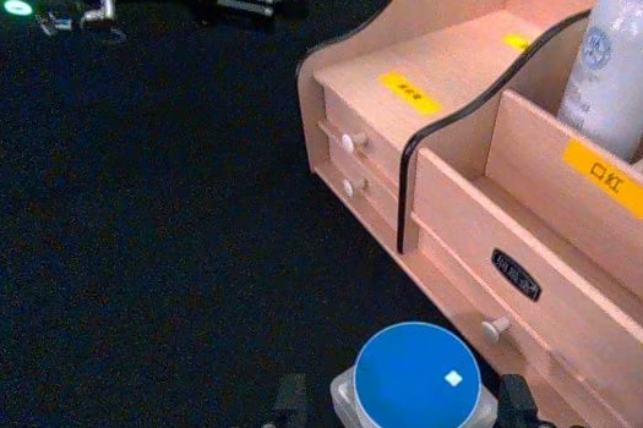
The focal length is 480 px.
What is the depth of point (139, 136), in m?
0.39
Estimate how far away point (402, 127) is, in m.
0.27
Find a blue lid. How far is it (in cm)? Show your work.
Position in the image: (417, 378)
Opposite edges: (354, 381), (479, 381)
Span in pixels = 479 - 354 = 125 px
Physical span ≈ 5.2 cm
Distance = focal length · physical span / span in pixels = 480 · 5.2 / 125 = 20.0 cm
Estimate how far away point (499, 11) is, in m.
0.38
